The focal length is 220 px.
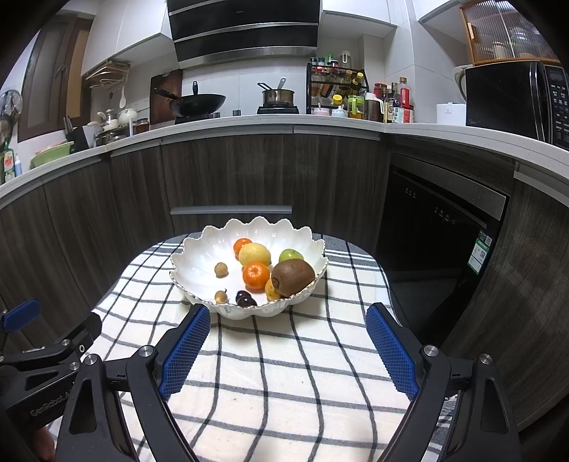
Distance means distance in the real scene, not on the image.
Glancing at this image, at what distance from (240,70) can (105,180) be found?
105.6 cm

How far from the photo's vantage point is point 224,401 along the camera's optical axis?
0.205m

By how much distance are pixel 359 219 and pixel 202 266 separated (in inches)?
29.45

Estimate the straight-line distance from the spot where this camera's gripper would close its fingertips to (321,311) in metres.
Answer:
0.240

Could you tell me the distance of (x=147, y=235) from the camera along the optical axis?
1.020 m

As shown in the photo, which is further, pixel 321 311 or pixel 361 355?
pixel 321 311

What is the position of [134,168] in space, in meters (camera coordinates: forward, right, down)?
(0.837, -0.750, -0.376)

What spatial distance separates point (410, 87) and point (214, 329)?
1.107 m

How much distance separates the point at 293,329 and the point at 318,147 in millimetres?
724

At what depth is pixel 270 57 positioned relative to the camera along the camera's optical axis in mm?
1017

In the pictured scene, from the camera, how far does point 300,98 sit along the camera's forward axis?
116.8cm

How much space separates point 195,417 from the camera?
0.179m

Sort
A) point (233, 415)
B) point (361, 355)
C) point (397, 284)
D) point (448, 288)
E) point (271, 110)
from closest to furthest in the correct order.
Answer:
point (233, 415)
point (361, 355)
point (448, 288)
point (397, 284)
point (271, 110)

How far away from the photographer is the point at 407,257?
0.687m

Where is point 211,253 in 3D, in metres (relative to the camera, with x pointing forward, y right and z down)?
(0.455, -0.166, 0.020)

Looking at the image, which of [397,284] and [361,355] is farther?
[397,284]

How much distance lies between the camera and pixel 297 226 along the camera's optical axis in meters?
0.985

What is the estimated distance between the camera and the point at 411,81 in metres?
0.695

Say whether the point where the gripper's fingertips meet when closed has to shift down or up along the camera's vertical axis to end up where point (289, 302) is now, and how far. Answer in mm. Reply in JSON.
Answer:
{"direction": "down", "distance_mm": 43}

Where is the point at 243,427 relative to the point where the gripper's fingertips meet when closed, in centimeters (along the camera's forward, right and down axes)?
(4.7, -5.0, 16.6)

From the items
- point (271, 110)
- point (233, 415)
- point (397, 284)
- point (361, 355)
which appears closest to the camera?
point (233, 415)

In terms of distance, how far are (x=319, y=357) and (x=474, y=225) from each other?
1.368 ft

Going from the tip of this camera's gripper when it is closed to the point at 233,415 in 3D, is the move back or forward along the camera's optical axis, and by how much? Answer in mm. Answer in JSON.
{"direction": "forward", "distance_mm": 60}

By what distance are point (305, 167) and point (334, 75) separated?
25.83 inches

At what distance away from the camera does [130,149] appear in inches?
31.02

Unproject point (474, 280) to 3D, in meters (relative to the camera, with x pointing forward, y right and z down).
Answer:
(0.343, 0.405, 0.078)

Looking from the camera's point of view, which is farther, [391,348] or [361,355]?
[361,355]
